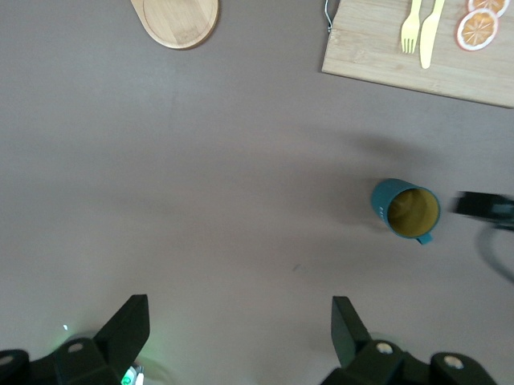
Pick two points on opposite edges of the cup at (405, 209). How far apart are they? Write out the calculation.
Physical span ≈ 10.9 cm
Endpoints: (371, 198), (437, 220)
Apparent span = sqrt((437 - 371)^2 + (220 - 198)^2) = 70 px
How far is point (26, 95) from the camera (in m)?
0.581
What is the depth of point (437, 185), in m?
0.552
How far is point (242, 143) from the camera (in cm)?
56.6
